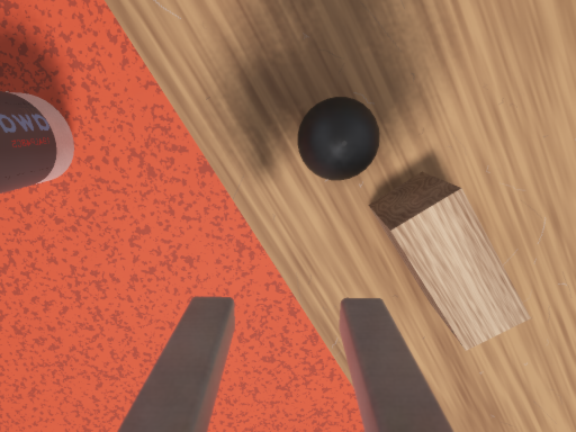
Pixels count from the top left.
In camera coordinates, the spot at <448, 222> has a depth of fifteen centimetres.
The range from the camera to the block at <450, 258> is sixteen centimetres.
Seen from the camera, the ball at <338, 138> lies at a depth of fifteen centimetres.
